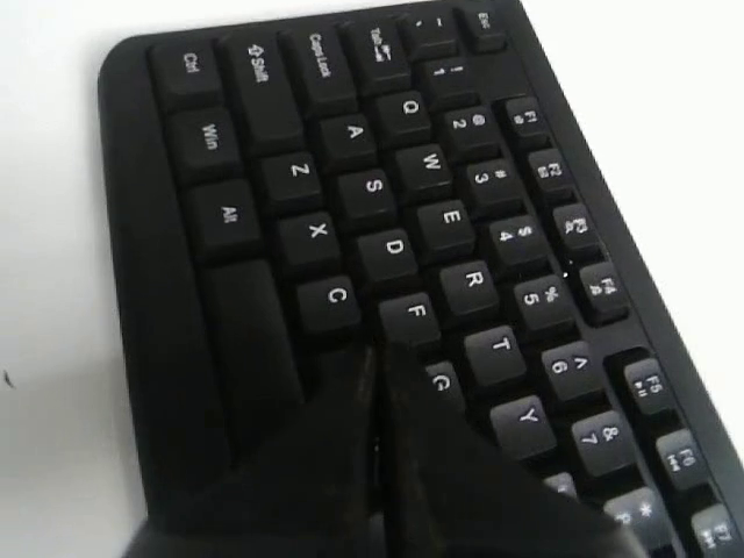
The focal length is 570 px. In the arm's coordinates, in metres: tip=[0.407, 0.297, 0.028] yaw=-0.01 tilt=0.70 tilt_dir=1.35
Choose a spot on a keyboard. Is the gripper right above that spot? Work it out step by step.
Keyboard: at (331, 180)
Spot straight below the gripper: (362, 419)
Offset right in the picture ≈ -0.010 m
Offset up in the picture ≈ 0.064 m
Picture right, in the arm's axes = (cos(yaw), sin(yaw)) = (cos(-0.01), sin(-0.01)) = (1.000, -0.010)
Picture up, in the arm's axes = (-sin(yaw), cos(yaw)) = (0.010, 1.000)
Move = offset right · picture right + offset up · picture up = -0.010 · (1.000, -0.010) + 0.064 · (0.010, 1.000) = (-0.009, 0.064) m
New position = tip + move = (0.407, 0.297) + (-0.009, 0.064) = (0.398, 0.361) m
Length of the move = √((-0.009)² + 0.064²) = 0.065 m
Lined up (within 0.02 m)? 0.065 ≥ 0.02, so no
